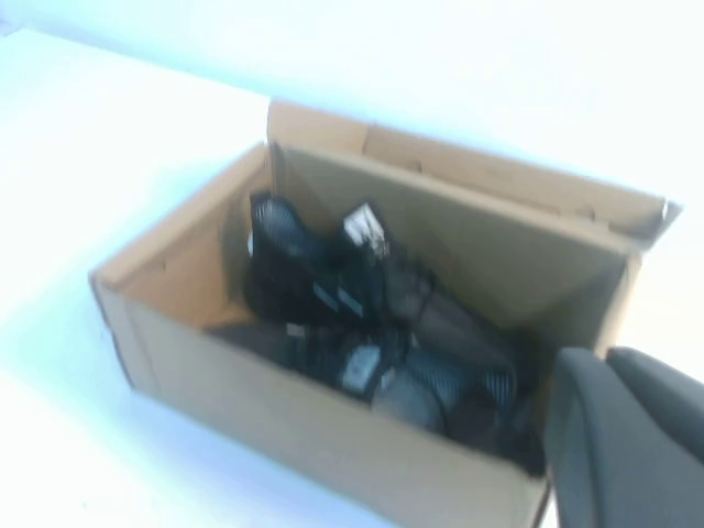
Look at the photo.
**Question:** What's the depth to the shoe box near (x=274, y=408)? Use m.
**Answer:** roughly 0.428 metres

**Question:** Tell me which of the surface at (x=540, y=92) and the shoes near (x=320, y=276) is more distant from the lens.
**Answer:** the surface at (x=540, y=92)

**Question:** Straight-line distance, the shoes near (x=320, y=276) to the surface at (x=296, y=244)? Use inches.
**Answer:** roughly 1.4 inches

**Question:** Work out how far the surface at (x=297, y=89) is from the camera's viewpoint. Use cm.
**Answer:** roughly 88.2 centimetres

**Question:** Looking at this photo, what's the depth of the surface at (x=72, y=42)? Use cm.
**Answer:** roughly 105.6 centimetres

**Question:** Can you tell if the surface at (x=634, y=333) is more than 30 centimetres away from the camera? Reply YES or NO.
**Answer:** YES

